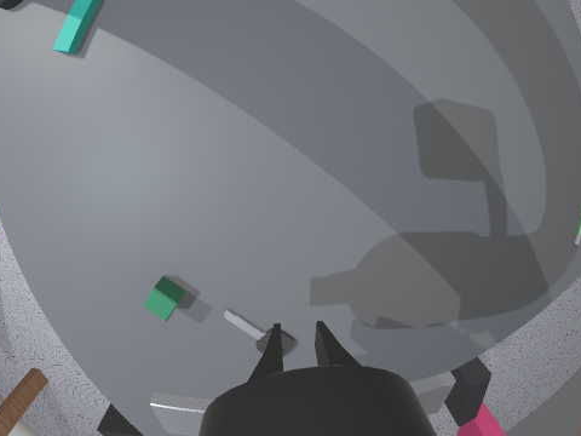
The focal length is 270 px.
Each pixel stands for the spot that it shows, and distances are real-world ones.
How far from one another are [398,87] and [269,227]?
11.4cm

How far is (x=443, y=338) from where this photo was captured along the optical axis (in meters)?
0.189

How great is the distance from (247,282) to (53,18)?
0.248 metres

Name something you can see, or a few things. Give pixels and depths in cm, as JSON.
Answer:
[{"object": "block", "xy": [164, 298], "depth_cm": 14.1}, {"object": "key", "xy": [259, 333], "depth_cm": 16.8}]

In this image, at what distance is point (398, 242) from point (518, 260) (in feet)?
0.456

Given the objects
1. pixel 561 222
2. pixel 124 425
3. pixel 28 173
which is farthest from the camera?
pixel 124 425

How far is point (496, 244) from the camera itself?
0.170m

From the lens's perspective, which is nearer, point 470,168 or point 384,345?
point 470,168

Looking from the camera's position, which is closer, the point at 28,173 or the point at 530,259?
the point at 28,173

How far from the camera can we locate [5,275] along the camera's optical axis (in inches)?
41.64

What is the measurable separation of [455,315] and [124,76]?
0.295 metres

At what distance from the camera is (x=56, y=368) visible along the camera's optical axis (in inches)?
50.19

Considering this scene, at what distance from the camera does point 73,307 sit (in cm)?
15.9

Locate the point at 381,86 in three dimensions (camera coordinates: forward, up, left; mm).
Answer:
(136, 76, -54)

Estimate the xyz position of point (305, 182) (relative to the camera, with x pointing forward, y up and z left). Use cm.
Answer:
(14.8, 2.0, -0.8)

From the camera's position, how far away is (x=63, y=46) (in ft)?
0.337

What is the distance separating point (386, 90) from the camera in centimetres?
13.7

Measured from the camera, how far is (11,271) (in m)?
1.055
